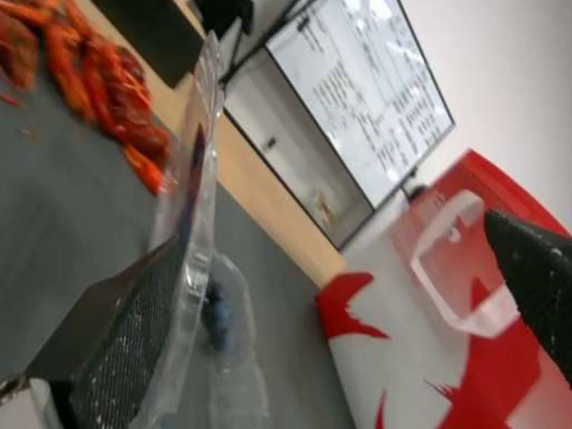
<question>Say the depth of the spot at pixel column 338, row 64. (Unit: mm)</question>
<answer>2606 millimeters</answer>
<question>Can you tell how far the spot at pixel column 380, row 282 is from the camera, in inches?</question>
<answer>19.0 inches</answer>
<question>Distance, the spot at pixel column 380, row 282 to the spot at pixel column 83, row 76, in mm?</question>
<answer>381 millimeters</answer>
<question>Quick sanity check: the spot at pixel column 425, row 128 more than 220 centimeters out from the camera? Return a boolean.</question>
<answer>true</answer>
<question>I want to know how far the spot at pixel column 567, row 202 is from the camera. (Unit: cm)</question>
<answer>344.8 centimeters</answer>
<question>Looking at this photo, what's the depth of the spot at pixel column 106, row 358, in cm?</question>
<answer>7.6 centimeters</answer>
